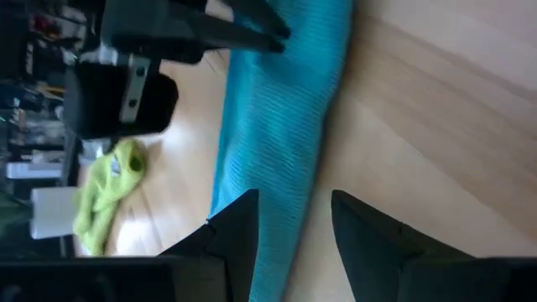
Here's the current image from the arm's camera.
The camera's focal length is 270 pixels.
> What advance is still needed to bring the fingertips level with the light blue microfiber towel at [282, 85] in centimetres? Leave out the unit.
2.9
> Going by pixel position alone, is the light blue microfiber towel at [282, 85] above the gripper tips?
yes
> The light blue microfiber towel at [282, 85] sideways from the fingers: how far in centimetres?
left: 0.5
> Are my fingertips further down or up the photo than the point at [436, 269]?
up
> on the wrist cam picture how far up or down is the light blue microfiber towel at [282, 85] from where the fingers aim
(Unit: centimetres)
up: 4.3
